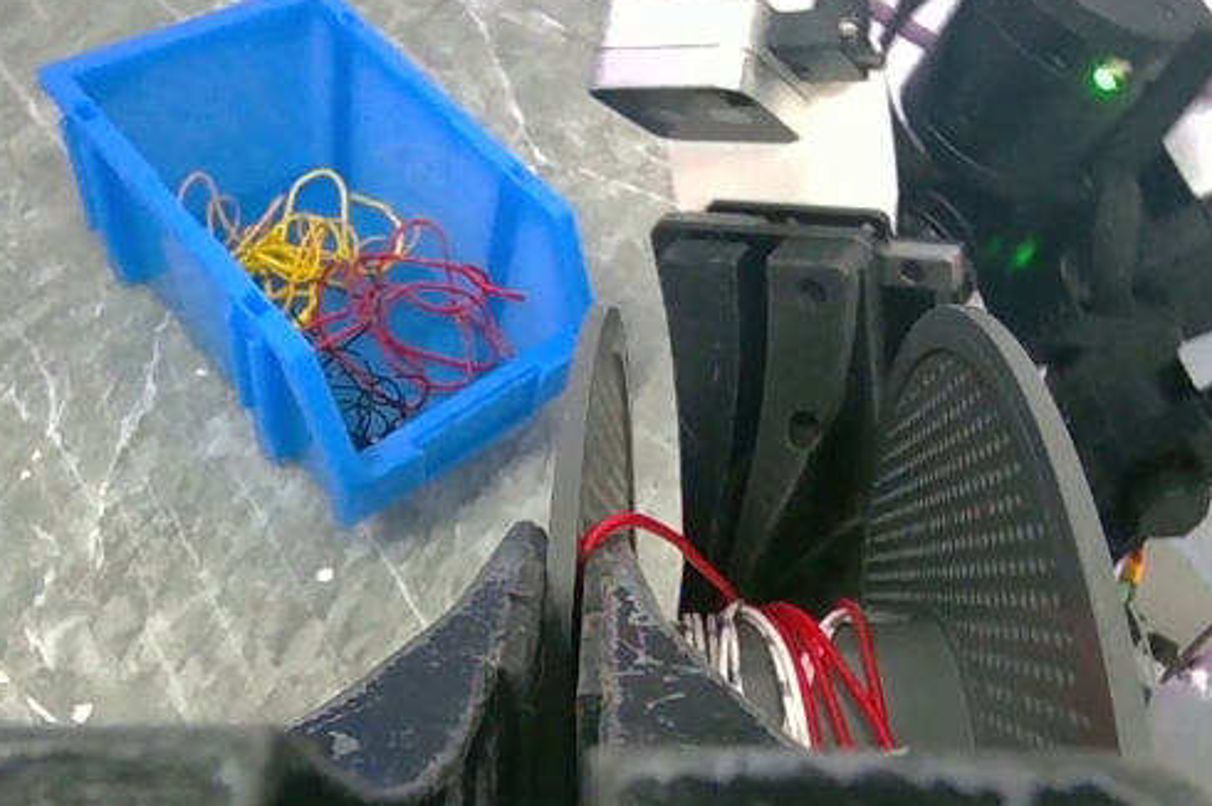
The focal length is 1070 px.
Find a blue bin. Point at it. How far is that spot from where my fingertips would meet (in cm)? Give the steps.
Where the fingertips would meet: pixel (574, 552), depth ~ 14.9 cm
Blue bin: pixel (268, 92), depth ~ 56.4 cm
Ahead = object depth - fingertip depth = 56.4 - 14.9 = 41.5 cm
Right of the fingertips ~ -17.9 cm
Down from the fingertips ~ -19.5 cm
Total distance = sqrt(ahead**2 + right**2 + down**2) = sqrt(41.5**2 + (-17.9)**2 + (-19.5)**2) = 49.2 cm
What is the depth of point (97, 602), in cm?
45.9
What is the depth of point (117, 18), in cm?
67.4
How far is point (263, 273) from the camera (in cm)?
55.0
